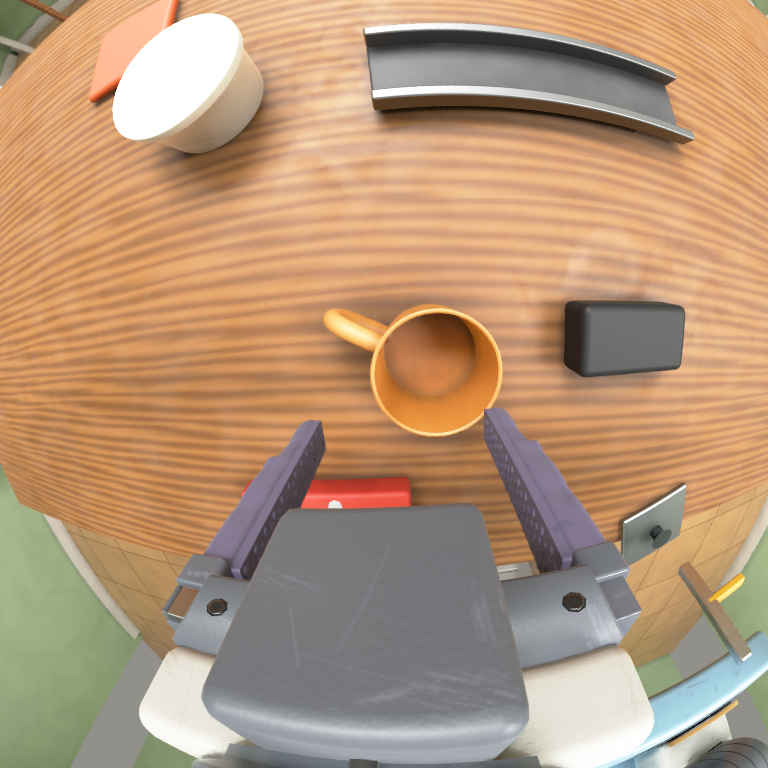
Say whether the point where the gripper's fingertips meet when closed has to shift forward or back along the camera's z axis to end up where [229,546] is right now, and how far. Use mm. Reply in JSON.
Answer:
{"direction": "back", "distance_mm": 86}

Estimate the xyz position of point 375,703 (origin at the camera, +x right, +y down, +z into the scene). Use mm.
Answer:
(-1, 27, 20)

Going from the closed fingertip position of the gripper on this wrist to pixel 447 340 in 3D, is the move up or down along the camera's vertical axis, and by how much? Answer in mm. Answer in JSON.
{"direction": "up", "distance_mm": 52}

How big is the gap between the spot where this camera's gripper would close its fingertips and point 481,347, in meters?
0.077

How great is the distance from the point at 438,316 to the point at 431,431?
0.256 ft

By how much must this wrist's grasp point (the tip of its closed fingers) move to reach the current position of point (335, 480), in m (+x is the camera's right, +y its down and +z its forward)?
(-0.049, 0.055, 0.097)

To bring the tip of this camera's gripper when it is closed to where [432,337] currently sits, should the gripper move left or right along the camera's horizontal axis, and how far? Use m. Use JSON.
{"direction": "right", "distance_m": 0.023}

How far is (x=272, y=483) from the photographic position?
0.112 meters

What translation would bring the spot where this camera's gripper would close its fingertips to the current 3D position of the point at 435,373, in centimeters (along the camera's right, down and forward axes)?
(2.6, -3.0, 6.2)

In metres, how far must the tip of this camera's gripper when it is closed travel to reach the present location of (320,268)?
0.125

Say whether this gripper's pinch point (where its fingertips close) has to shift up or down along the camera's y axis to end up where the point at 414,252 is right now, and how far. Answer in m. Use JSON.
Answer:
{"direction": "up", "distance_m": 0.110}

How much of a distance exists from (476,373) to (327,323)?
0.101 metres

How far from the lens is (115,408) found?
0.873ft

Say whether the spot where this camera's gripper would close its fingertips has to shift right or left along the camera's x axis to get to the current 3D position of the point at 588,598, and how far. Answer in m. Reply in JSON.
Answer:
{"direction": "right", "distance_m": 0.027}

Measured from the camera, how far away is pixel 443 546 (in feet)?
0.127

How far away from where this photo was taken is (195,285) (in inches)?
8.86

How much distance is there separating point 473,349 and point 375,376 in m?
0.080

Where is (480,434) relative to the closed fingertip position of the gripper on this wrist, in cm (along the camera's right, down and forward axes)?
(6.4, 1.6, 8.1)

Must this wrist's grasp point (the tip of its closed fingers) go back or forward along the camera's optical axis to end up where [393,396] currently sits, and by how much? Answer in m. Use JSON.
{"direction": "forward", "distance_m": 0.040}

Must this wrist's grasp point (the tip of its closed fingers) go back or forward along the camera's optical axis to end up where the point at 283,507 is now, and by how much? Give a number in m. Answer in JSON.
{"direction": "back", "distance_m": 0.058}
